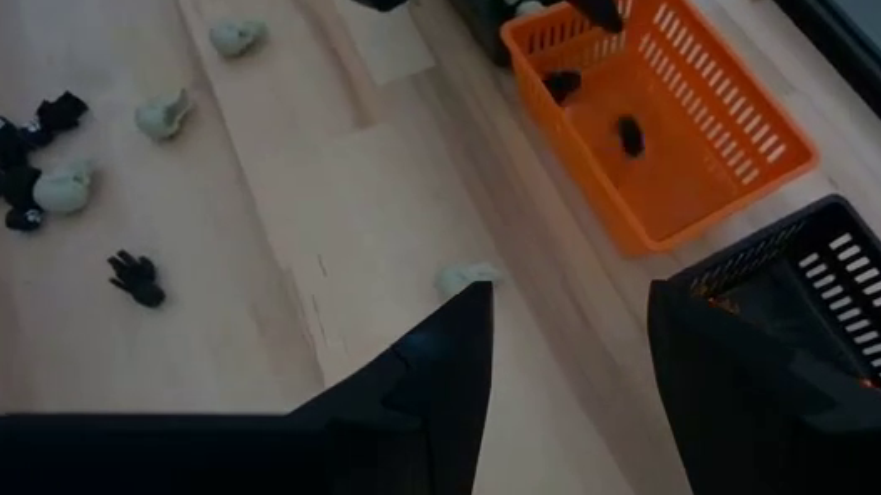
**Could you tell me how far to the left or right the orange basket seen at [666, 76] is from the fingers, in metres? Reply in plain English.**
The lateral shift required before the jaws line up with the orange basket seen at [666, 76] is 0.088 metres right.

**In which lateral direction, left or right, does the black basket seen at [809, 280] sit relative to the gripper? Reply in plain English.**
The black basket seen at [809, 280] is positioned to the gripper's right.

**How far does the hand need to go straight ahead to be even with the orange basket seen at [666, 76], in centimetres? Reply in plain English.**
Depth-wise, along the approach, the orange basket seen at [666, 76] lies in front of the fingers by 26.9 centimetres.

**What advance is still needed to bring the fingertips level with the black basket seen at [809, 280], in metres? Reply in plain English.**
Along the tool axis, the black basket seen at [809, 280] sits beyond the tool tip by 0.176 metres.

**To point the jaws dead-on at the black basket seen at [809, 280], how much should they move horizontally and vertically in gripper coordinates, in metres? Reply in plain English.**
Aligning the claw with the black basket seen at [809, 280] in the gripper's own frame takes 0.155 metres right and 0.088 metres down.

